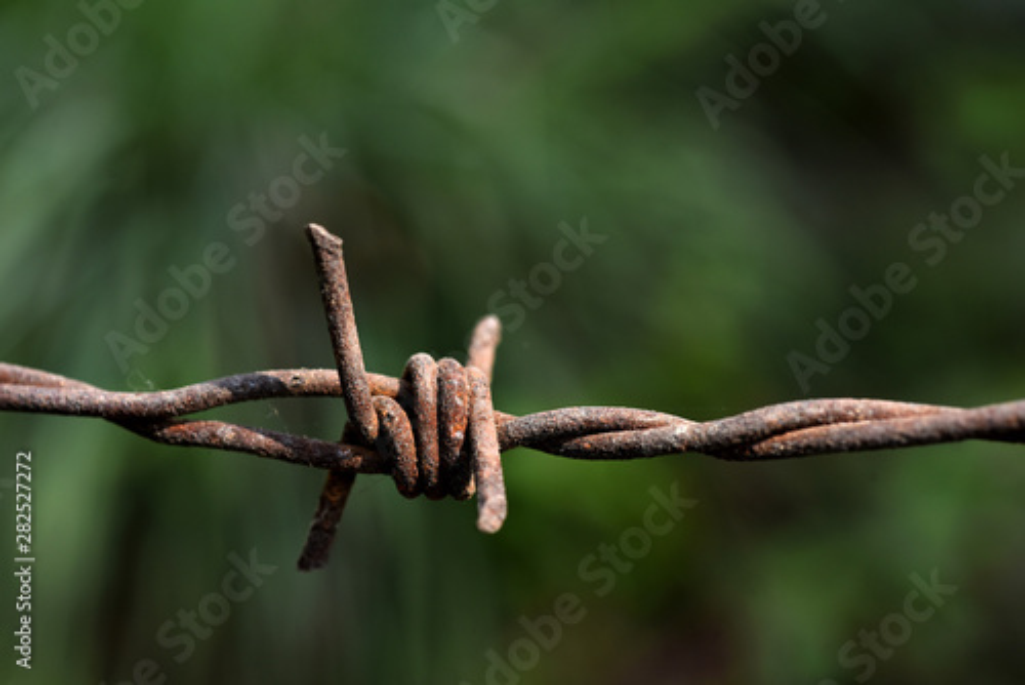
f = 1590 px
Side to side, the width of the coiled wire wrap at (411, 421) is about sixteen millimetres.
